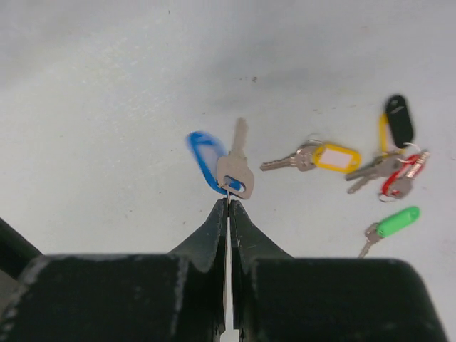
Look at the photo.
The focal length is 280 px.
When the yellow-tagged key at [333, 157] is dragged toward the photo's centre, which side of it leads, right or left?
left

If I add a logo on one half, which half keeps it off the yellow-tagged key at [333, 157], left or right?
left

